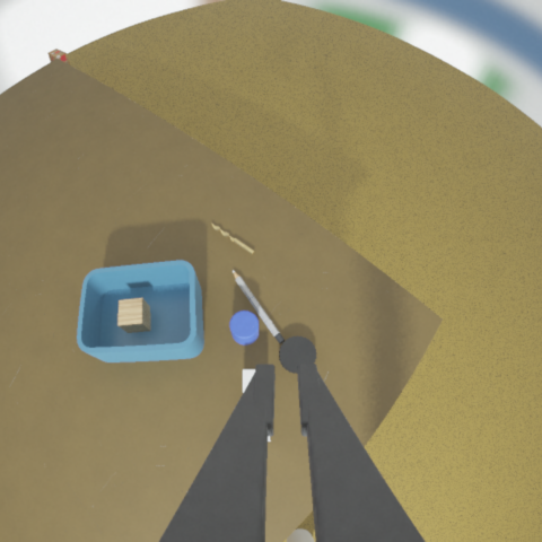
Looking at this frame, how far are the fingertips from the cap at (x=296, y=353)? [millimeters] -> 303
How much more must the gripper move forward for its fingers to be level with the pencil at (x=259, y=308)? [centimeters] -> 30.1
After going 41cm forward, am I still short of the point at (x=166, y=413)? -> No
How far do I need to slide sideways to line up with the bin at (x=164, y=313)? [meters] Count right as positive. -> -0.192
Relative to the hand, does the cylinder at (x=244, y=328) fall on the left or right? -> left
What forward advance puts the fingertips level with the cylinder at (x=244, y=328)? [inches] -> 9.8
